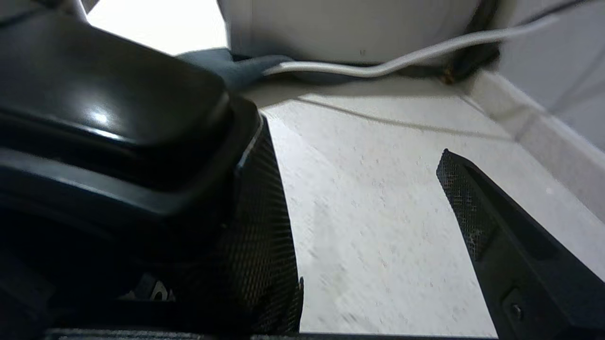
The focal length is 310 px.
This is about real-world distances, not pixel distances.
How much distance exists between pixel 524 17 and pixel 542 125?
0.164 m

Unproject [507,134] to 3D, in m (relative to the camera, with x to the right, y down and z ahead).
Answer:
(0.277, -0.051, 0.415)

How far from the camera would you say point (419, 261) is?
9.87 inches

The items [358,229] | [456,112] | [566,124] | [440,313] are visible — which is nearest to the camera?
[440,313]

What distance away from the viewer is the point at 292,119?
366 mm

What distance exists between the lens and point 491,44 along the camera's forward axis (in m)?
0.435

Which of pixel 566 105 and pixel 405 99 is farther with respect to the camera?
pixel 405 99

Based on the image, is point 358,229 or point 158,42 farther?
point 158,42

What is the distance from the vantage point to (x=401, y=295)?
0.226m

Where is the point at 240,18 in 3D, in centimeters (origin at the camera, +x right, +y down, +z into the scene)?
(-7.7, -18.2, 36.1)

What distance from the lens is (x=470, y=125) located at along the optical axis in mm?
420

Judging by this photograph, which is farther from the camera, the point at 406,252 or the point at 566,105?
the point at 566,105

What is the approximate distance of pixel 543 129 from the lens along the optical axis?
0.371 m

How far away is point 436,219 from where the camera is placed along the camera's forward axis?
0.942 ft

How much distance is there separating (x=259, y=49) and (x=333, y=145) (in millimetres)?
165

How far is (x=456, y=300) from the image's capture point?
0.750ft

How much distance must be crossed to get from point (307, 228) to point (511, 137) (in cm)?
32.8

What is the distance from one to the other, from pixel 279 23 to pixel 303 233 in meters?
0.263

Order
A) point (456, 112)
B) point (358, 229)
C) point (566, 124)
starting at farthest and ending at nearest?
point (456, 112), point (566, 124), point (358, 229)

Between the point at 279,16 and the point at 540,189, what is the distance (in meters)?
0.361

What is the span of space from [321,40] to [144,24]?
297 millimetres

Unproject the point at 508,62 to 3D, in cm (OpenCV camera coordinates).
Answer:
(28.8, -15.5, 42.8)

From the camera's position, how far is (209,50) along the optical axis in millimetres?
388
